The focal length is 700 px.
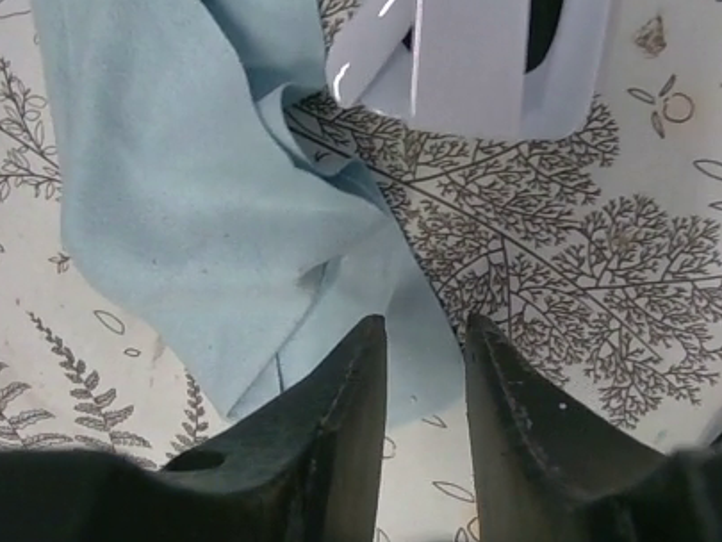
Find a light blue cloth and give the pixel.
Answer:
(211, 168)

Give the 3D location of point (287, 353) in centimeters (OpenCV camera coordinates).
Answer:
(-1.7, 1.9, 16.6)

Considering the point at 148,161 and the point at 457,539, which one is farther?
the point at 457,539

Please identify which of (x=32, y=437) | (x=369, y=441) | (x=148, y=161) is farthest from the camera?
(x=32, y=437)

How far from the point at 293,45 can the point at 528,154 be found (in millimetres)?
52

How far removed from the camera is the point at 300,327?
0.16 meters

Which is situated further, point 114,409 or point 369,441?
point 114,409

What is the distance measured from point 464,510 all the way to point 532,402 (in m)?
0.08

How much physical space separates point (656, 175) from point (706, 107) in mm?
15

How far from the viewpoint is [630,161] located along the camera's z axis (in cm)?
13.0

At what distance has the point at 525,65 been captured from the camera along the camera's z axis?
0.11m

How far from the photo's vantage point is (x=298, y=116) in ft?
0.48

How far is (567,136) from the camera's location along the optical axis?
0.13 metres

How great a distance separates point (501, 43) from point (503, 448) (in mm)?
64

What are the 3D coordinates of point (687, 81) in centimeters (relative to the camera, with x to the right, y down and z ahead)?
(6.0, -3.5, 12.3)

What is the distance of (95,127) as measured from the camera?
0.15 meters

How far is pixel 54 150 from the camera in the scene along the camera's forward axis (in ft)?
0.54

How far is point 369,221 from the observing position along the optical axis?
14.3cm
